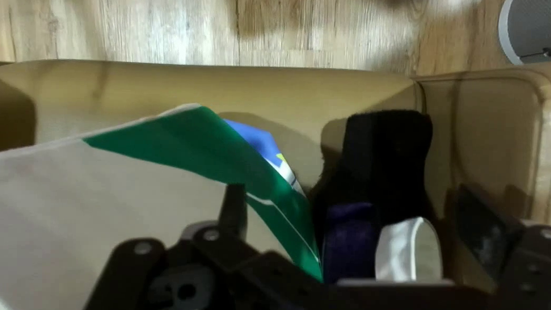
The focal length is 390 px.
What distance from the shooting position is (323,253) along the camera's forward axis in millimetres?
355

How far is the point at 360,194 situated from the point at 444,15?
2.037ft

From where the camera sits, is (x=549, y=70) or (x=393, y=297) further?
(x=549, y=70)

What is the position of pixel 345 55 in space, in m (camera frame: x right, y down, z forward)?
(0.153, -0.216, 0.843)

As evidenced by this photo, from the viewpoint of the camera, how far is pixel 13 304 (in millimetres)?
104

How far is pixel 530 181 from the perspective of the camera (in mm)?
175

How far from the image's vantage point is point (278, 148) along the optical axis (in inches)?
16.35

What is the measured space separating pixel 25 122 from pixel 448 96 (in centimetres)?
47.1

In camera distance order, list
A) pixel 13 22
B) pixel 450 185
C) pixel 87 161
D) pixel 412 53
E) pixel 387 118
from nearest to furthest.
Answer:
pixel 87 161 < pixel 450 185 < pixel 387 118 < pixel 412 53 < pixel 13 22

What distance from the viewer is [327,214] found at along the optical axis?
35.7cm

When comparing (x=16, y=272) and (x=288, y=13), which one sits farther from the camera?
(x=288, y=13)

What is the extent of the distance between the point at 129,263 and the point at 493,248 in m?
0.117

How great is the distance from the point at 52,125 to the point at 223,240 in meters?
0.434

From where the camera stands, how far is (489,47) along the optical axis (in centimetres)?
79.0

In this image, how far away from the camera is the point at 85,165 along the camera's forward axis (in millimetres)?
181

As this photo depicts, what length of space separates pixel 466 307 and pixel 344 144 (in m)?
0.273

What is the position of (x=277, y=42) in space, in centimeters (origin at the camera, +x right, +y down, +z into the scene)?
(0.4, -25.1, 86.6)

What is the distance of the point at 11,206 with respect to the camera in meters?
0.133

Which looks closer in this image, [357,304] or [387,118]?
[357,304]

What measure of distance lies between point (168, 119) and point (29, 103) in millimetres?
286

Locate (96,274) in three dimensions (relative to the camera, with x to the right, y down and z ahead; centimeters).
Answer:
(-6.0, 4.0, 12.9)

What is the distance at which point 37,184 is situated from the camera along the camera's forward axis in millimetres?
153

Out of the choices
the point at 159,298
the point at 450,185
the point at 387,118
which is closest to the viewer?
the point at 159,298
